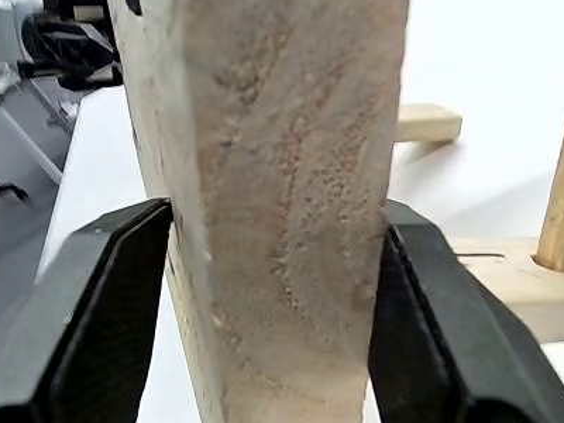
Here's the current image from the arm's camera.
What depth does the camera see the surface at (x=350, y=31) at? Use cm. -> 6.1 cm
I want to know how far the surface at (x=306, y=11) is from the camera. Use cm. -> 5.9 cm
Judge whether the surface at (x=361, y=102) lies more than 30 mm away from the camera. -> yep
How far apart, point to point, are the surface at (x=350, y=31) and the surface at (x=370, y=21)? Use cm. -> 0.3 cm
